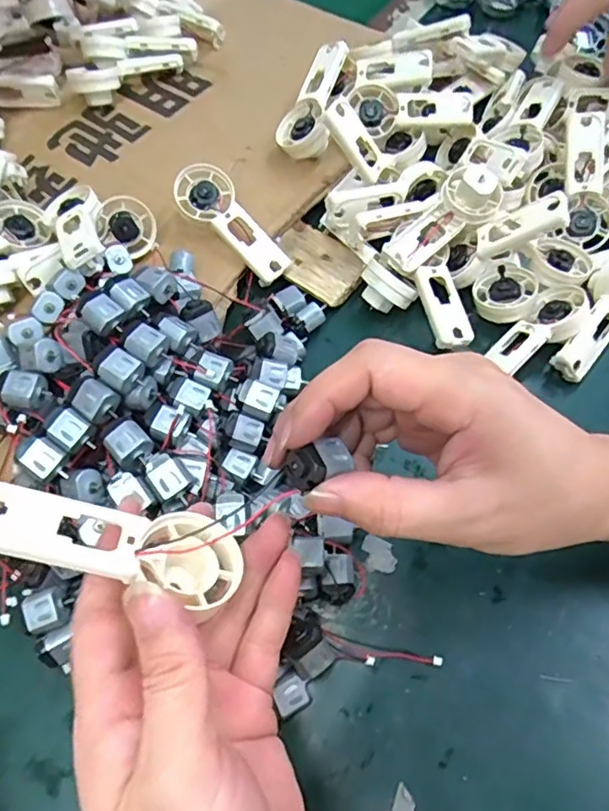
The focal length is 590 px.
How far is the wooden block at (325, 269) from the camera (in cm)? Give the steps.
Endpoints: (279, 237), (355, 289)
Real size ~ 6.4 cm
Size in the image = sqrt((355 - 279)**2 + (289 - 237)**2) = 92 px
Depth = focal length * real size / size in the image = 590 * 6.4 / 92 = 41.0 cm
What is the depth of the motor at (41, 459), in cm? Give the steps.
Endpoints: (20, 445), (58, 472)
Real size ~ 2.4 cm
Size in the image = sqrt((58 - 20)**2 + (472 - 445)**2) = 47 px
Depth = focal length * real size / size in the image = 590 * 2.4 / 47 = 30.1 cm
